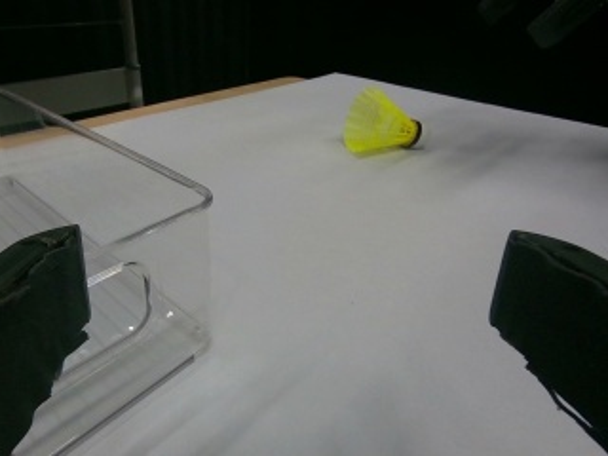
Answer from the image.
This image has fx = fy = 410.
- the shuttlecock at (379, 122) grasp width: 73 millimeters
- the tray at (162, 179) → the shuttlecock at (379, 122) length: 282 millimeters
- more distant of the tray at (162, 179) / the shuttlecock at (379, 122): The shuttlecock
